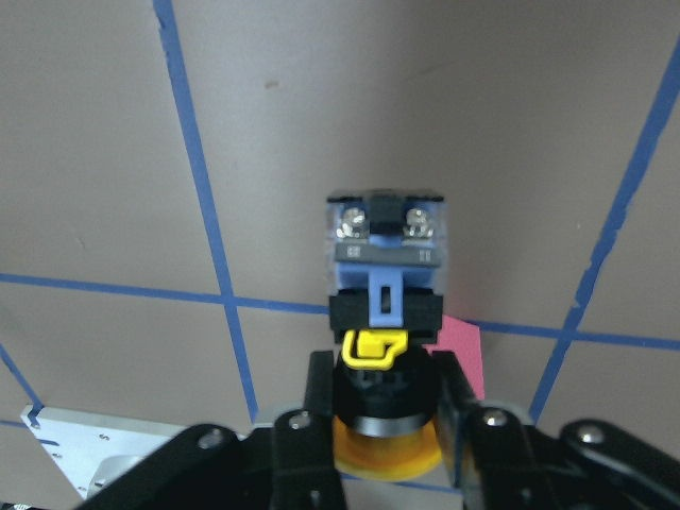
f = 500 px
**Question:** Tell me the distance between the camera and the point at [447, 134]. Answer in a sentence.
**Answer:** I'd estimate 25.6 cm.

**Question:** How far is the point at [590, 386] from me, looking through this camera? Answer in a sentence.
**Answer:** I'd estimate 36.3 cm.

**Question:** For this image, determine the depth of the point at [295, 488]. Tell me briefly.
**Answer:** Approximately 8.1 cm.

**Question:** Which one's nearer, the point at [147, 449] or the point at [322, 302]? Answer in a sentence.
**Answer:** The point at [322, 302] is in front.

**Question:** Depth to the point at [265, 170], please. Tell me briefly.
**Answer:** Looks like 28.7 cm.

